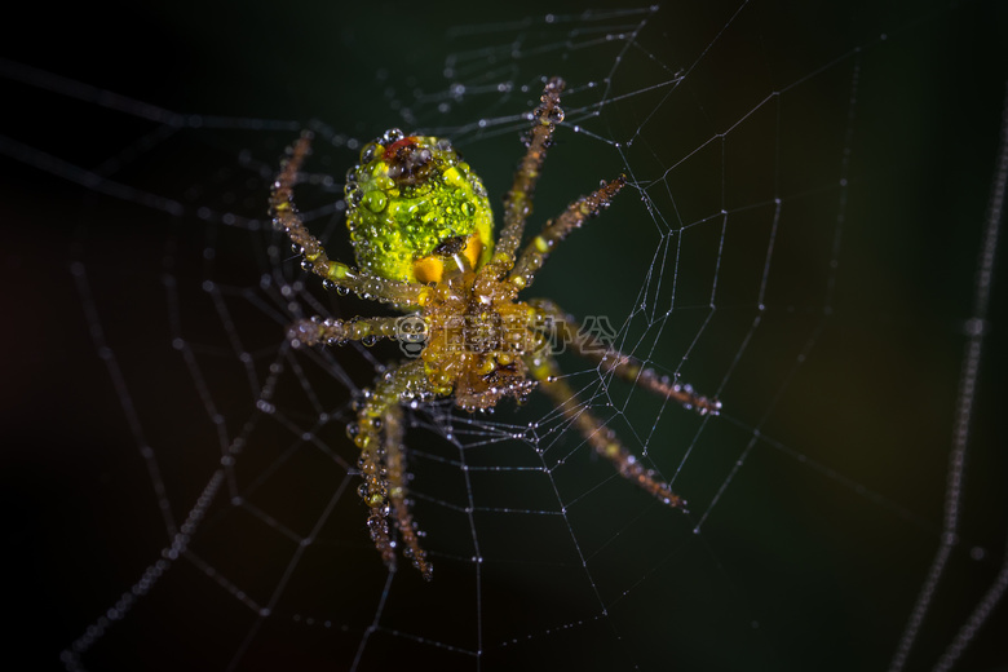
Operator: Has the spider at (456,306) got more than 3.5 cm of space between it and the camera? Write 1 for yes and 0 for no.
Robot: 0
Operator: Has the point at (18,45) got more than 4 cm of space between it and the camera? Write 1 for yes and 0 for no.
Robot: 0
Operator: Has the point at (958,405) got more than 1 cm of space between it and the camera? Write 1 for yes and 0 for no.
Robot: 1
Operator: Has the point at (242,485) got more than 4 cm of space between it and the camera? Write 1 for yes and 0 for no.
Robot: 0
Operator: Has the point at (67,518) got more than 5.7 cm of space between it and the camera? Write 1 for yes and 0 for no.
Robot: 0
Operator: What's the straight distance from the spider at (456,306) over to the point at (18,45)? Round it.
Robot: Approximately 0.02 m.
